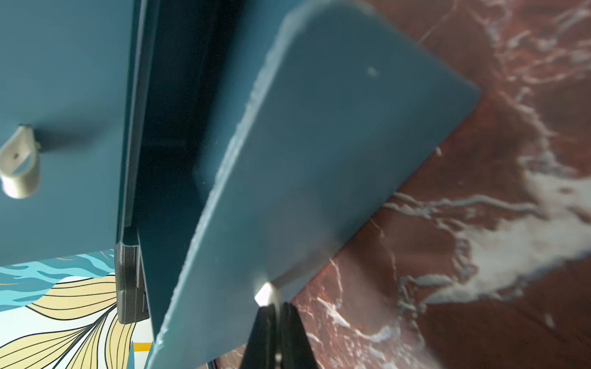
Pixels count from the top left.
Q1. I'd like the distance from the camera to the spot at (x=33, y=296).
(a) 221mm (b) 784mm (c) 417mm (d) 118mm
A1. (c)

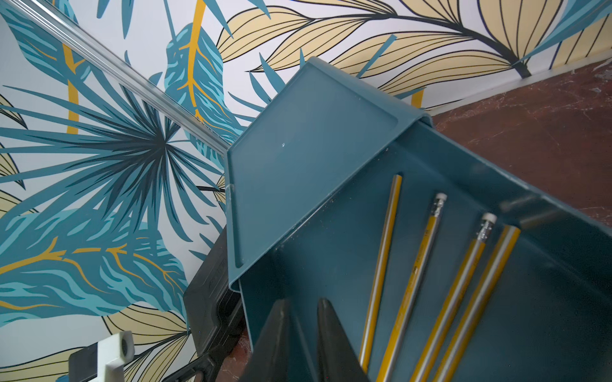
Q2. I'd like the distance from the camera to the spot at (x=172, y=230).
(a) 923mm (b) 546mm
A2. (b)

